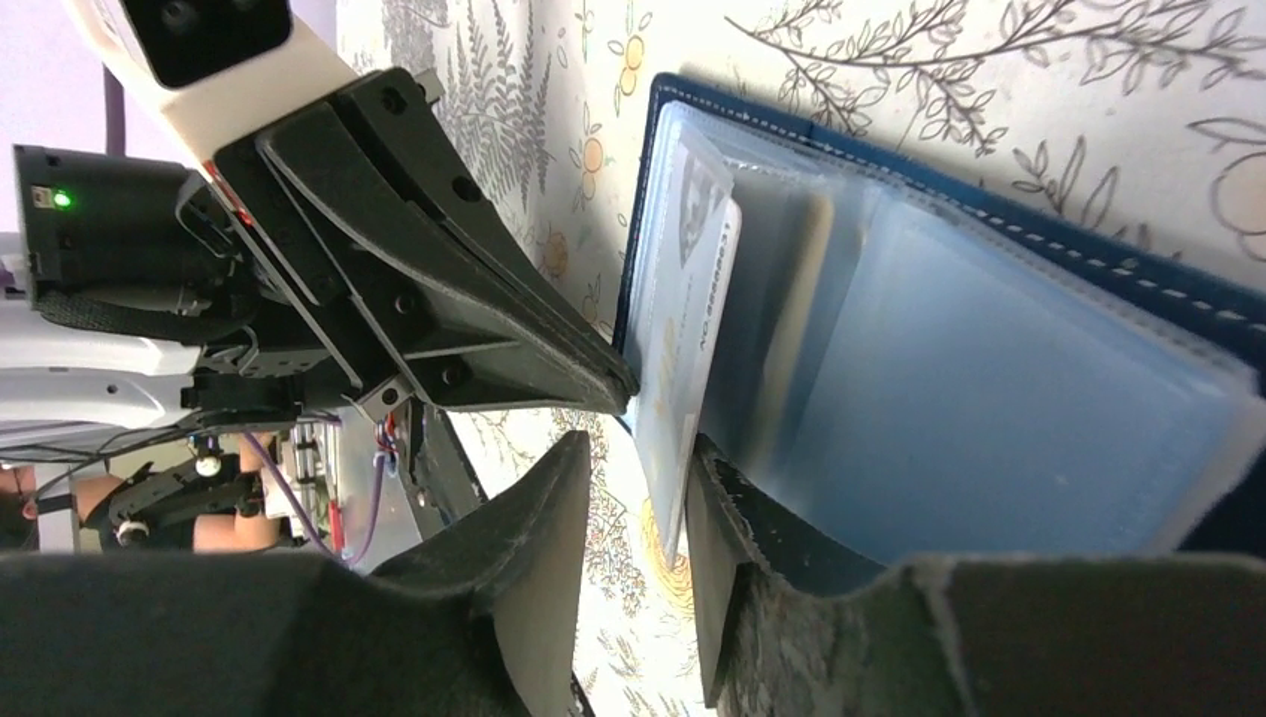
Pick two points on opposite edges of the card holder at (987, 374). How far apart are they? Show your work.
Physical span ≈ 12.7 cm
Edge pixels: (627, 257), (1229, 490)
Span in pixels = √((1229 − 627)² + (490 − 257)²) = 646 px
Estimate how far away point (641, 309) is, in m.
0.17
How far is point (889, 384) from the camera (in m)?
0.11
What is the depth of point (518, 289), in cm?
18.7
